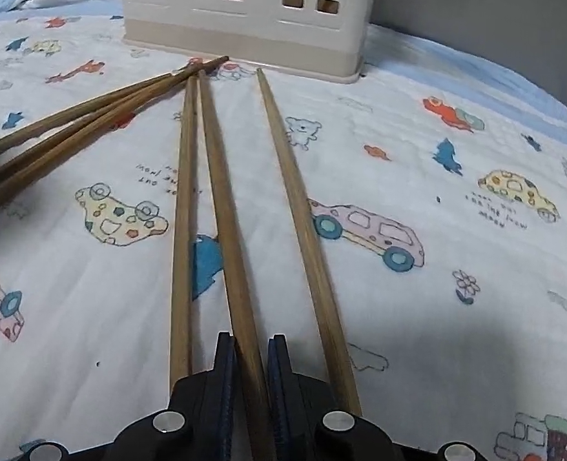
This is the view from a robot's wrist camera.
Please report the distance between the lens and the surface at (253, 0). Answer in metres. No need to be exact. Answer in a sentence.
The distance between the lens and the surface at (253, 0) is 0.23m.

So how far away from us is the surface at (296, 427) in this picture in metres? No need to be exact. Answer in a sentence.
The distance between the lens and the surface at (296, 427) is 0.08m.

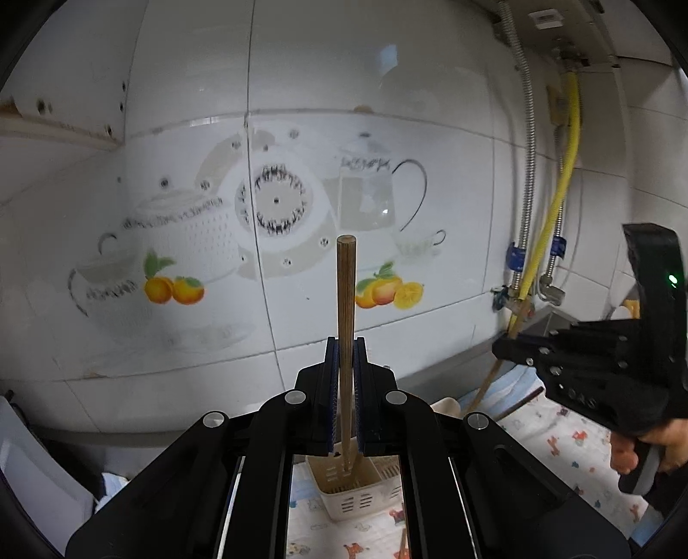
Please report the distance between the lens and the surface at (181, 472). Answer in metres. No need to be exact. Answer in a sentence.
The distance between the lens and the surface at (181, 472) is 0.05m.

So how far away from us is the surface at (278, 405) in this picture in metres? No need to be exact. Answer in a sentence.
The distance between the lens and the surface at (278, 405) is 0.07m.

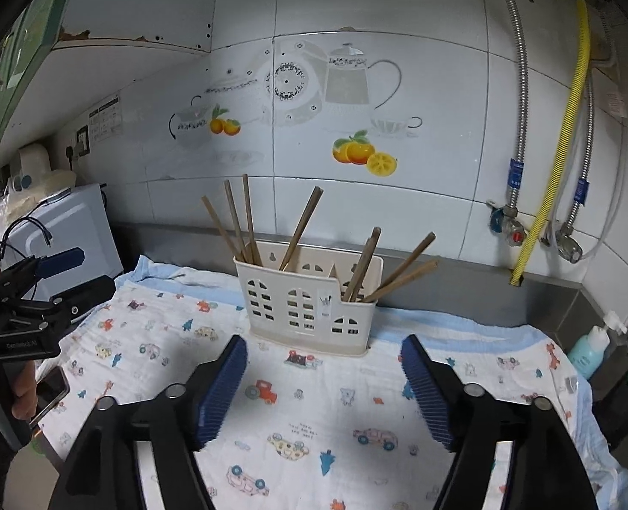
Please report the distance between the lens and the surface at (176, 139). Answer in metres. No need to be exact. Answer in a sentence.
The distance between the lens and the surface at (176, 139) is 0.44m.

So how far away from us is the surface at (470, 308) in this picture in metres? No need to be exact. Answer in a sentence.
The distance between the lens and the surface at (470, 308) is 0.42m.

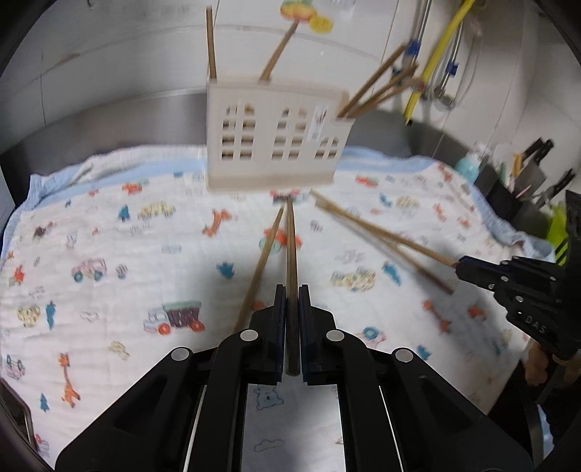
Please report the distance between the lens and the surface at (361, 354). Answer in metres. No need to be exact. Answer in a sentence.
The distance between the lens and the surface at (361, 354) is 0.07m.

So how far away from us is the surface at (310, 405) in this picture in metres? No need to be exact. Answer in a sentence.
The distance between the lens and the surface at (310, 405) is 0.13m.

